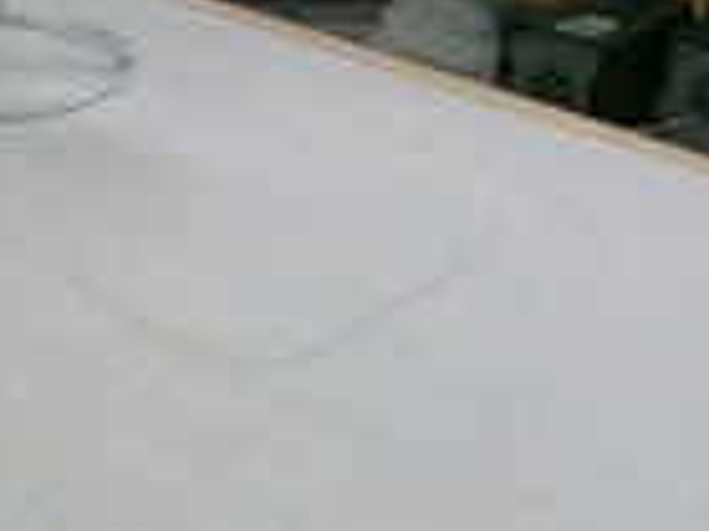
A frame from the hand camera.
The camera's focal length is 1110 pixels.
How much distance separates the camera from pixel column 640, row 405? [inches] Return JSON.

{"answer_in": 12.5}

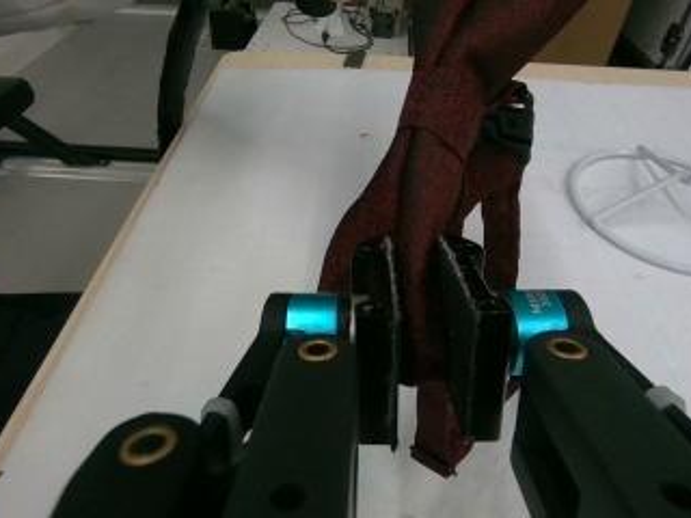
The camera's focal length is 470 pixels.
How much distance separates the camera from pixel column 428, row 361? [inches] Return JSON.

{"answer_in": 3.7}

